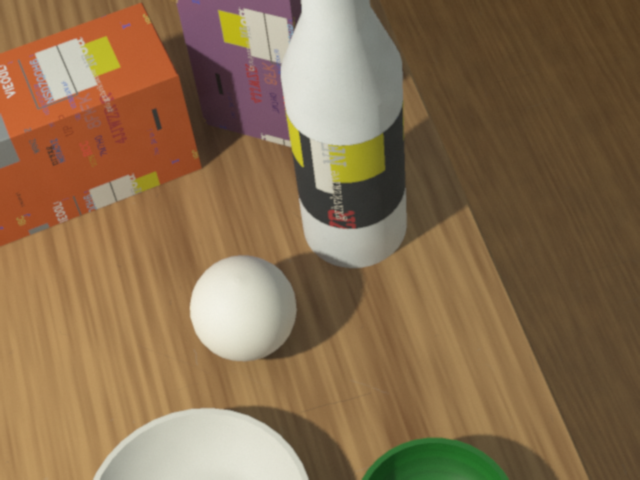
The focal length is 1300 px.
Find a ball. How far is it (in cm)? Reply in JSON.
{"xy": [243, 308], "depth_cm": 66.7}
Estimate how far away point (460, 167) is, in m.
1.873
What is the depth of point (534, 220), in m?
1.814
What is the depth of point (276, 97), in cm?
75.1
